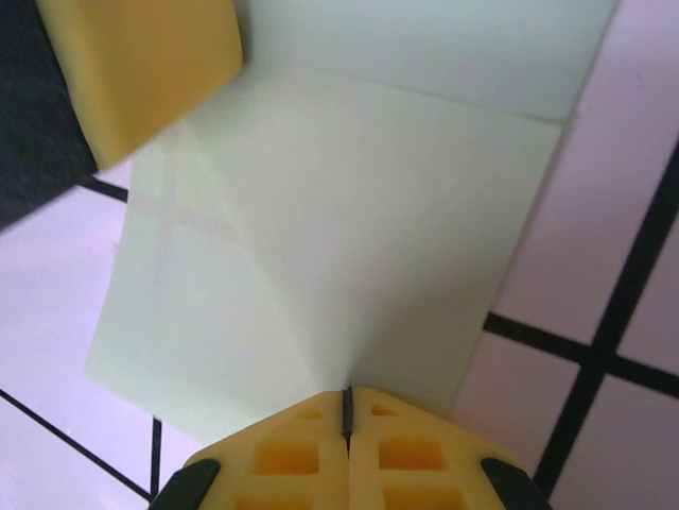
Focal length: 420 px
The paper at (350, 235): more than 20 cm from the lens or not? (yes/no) no
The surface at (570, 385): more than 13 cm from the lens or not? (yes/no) no
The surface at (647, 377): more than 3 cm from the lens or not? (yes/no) yes
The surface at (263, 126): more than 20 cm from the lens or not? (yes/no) no
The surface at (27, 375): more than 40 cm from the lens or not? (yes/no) no
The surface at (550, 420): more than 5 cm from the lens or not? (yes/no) yes
